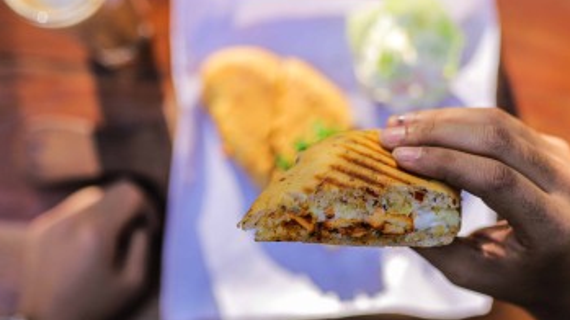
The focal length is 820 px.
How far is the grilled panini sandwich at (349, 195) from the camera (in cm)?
44.2
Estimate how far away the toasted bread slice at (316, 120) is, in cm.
61.5
